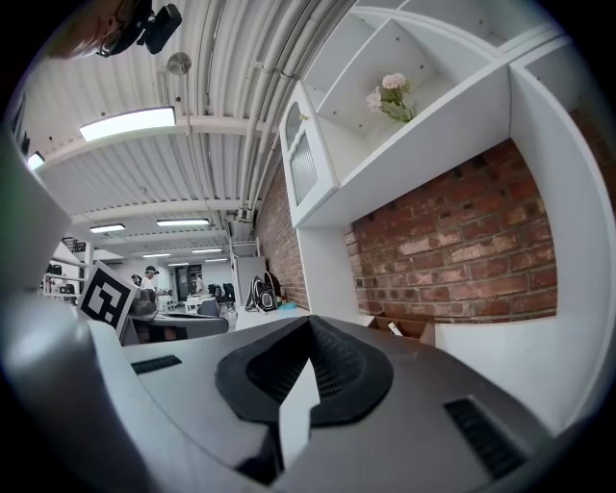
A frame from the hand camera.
From the camera, how far is point [316, 252] in m? Format: JSON -> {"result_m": 0.59}
Give the depth of point [241, 272] relative to the camera. Measure in m. Format: JSON -> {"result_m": 2.31}
Which would the camera see as farther away: point [262, 148] or point [365, 309]? Format: JSON -> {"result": "point [262, 148]"}
Taking point [319, 296] as the closer one, how much farther is point [241, 272] in m? Format: JSON -> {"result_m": 1.76}
